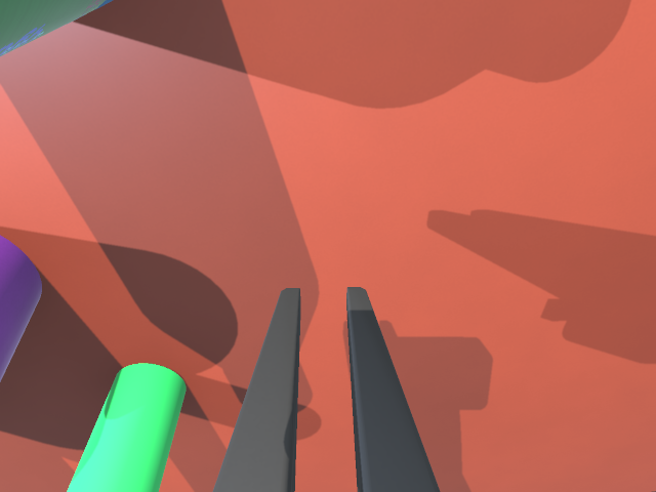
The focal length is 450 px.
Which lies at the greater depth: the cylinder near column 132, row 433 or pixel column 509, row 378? Pixel column 509, row 378.
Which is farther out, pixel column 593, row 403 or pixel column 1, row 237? Pixel column 593, row 403.
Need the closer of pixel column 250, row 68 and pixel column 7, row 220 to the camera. Pixel column 250, row 68.
